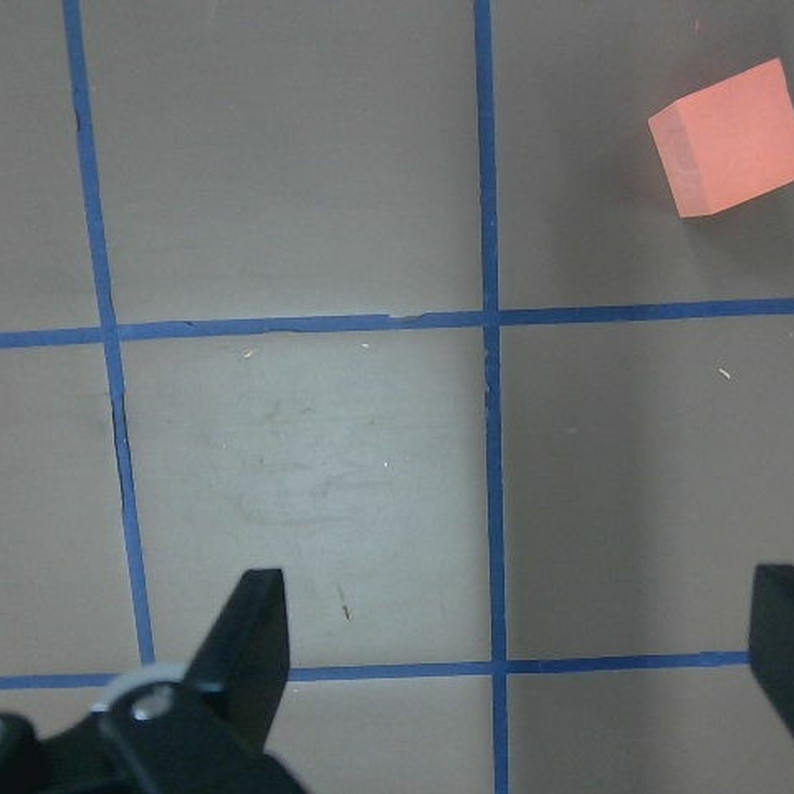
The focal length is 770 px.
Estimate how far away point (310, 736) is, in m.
0.543
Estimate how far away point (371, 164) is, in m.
0.470
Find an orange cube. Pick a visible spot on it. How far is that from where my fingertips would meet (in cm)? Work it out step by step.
Where the fingertips would meet: pixel (517, 582), depth ≈ 15.9 cm
Orange cube: pixel (730, 141), depth ≈ 41.1 cm
Forward = object depth - fingertip depth = 41.1 - 15.9 = 25.2 cm
Right of the fingertips ≈ 13.1 cm
Down from the fingertips ≈ -17.3 cm
Distance = √(forward² + right² + down²) = √(25.2² + 13.1² + (-17.3)²) = 33.3 cm
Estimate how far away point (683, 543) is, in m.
0.517
